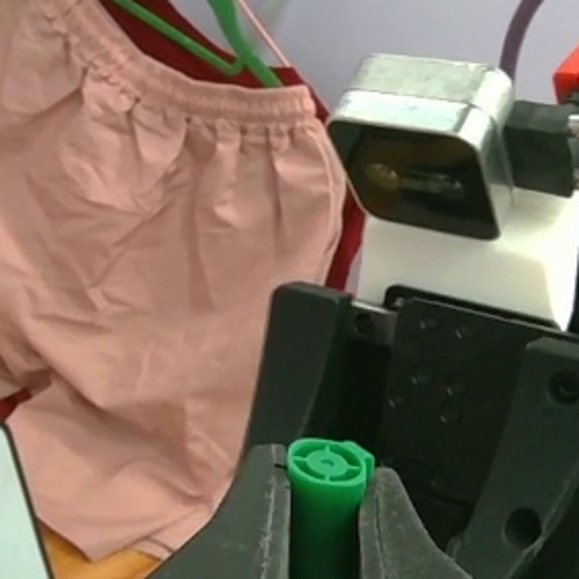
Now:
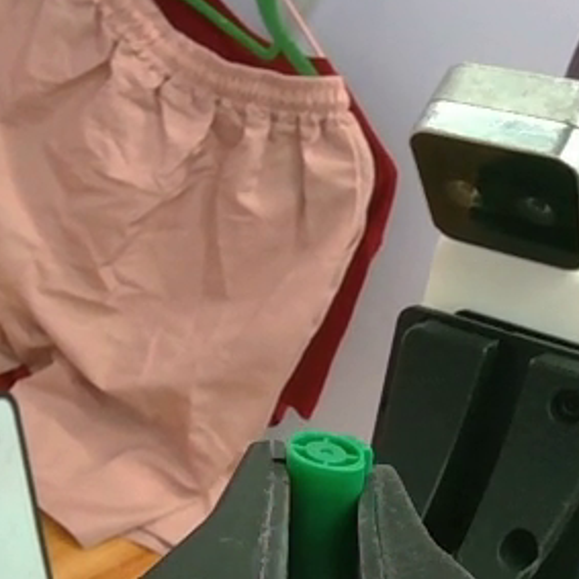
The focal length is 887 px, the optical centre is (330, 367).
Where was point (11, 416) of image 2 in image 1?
[4, 440]
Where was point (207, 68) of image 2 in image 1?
[175, 88]
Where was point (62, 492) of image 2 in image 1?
[68, 508]
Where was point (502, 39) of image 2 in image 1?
[462, 35]
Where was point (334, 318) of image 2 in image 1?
hidden
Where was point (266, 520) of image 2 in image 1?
on the gripper
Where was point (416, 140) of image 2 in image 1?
moved
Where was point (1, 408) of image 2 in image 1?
out of view
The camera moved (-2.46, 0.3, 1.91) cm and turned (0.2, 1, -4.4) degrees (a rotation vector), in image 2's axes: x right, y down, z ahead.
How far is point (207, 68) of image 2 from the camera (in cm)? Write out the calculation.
In image 1: (175, 88)
Lens distortion: small
With the camera's turn undone = (175, 88) rotated by (-0.2, -1, 4.4) degrees = (181, 79)
Disparity in x = 181 - 207 = -26 px
Pixels from centre = 181 - 330 = -149 px
Depth = (focal length · move right - pixels from centre · move ahead) / disparity = (887 · (-2.46) - (-149) · 1.91) / (-26) = (-2182.02 - (-284.59)) / (-26) = -1897.43 / (-26) = 73.0 cm
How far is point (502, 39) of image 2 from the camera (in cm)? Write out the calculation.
In image 1: (462, 35)
Lens distortion: small
With the camera's turn undone = (462, 35) rotated by (-0.2, -1, 4.4) degrees = (471, 50)
Disparity in x = 471 - 502 = -31 px
Pixels from centre = 471 - 330 = 141 px
Depth = (focal length · move right - pixels from centre · move ahead) / disparity = (887 · (-2.46) - 141 · 1.91) / (-31) = (-2182.02 - 269.31) / (-31) = -2451.33 / (-31) = 79.1 cm
